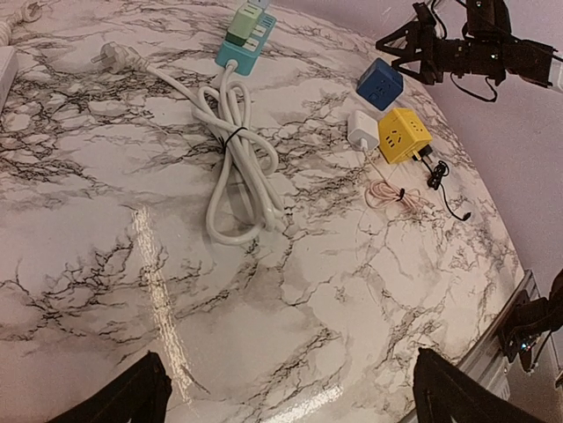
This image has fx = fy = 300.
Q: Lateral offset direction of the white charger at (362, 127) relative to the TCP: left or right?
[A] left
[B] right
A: [B] right
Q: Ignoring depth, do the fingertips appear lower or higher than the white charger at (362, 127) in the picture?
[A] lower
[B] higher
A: [A] lower
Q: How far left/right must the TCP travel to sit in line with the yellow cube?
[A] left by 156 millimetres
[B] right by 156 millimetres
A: [B] right by 156 millimetres
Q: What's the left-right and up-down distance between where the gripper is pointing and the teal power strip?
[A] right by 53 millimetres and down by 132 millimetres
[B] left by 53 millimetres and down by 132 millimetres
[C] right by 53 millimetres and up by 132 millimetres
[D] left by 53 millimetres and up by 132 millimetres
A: [D] left by 53 millimetres and up by 132 millimetres
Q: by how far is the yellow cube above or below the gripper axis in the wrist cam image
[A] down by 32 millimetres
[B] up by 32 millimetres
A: [B] up by 32 millimetres
